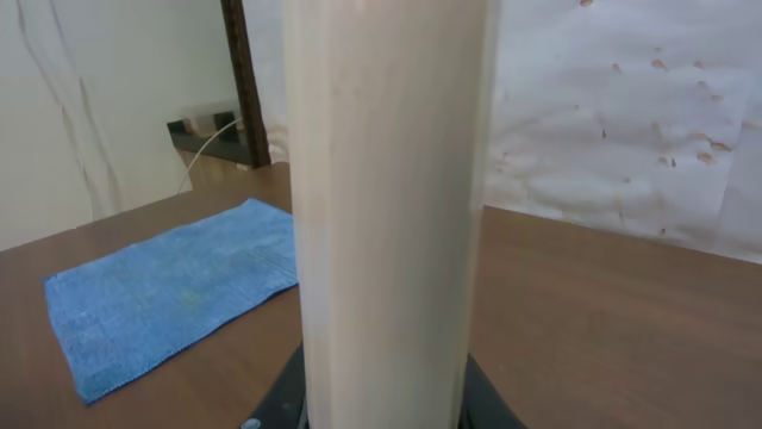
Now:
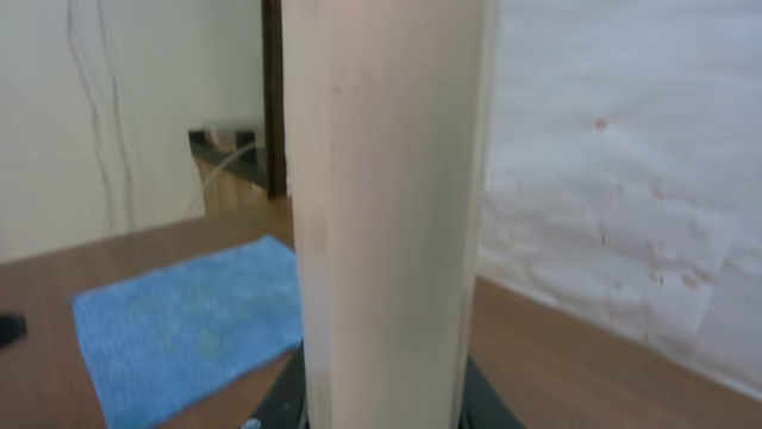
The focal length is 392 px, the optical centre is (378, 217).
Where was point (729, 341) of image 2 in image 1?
[756, 215]
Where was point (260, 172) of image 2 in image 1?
[242, 148]
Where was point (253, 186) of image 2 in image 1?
[238, 165]
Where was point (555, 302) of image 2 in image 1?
[560, 214]
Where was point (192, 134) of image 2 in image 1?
[171, 125]
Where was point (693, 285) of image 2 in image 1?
[710, 160]
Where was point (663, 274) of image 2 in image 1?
[675, 156]
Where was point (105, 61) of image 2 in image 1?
[67, 58]
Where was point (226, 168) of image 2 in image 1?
[210, 153]
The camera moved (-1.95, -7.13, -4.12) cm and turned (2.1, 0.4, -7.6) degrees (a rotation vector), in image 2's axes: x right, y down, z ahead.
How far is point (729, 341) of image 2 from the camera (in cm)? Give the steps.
In image 1: (756, 215)
Lens distortion: small
Without the rotation = (756, 215) rotated by (-2.1, -0.4, 7.6) degrees = (748, 279)
Parallax in y = 279 − 341 = -62 px
Pixels from centre = 279 − 217 = 62 px
Depth = (focal length × move down − pixels from centre × move ahead) ÷ parallax = (392 × (-7.13) − 62 × (-4.12)) ÷ (-62) = (-2794.96 − (-255.44)) ÷ (-62) = -2539.52 ÷ (-62) = 41.0 cm
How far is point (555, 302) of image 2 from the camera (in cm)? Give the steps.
In image 1: (560, 214)
Lens distortion: small
Without the rotation = (560, 214) rotated by (-2.1, -0.4, 7.6) degrees = (555, 252)
Parallax in y = 252 − 302 = -50 px
Pixels from centre = 252 − 217 = 35 px
Depth = (focal length × move down − pixels from centre × move ahead) ÷ parallax = (392 × (-7.13) − 35 × (-4.12)) ÷ (-50) = (-2794.96 − (-144.2)) ÷ (-50) = -2650.76 ÷ (-50) = 53.0 cm
